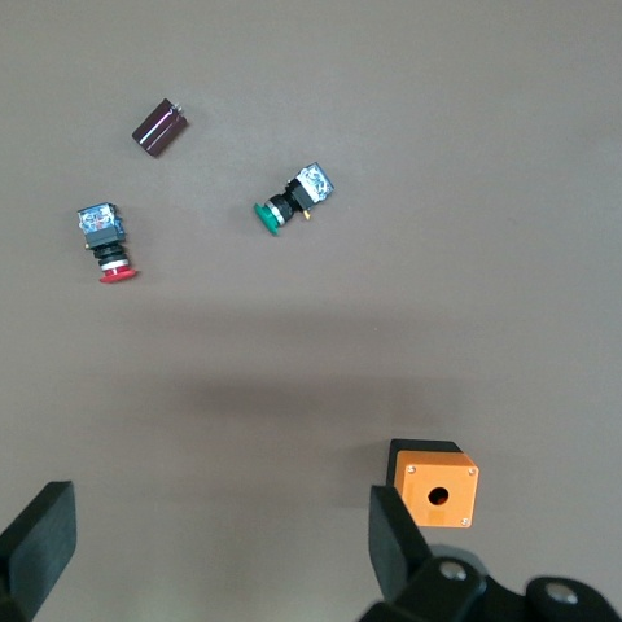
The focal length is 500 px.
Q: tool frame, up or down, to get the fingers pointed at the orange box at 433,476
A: down
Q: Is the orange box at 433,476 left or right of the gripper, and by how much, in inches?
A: 7.8 inches right
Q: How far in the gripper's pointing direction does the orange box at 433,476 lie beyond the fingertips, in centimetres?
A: 34.7 centimetres
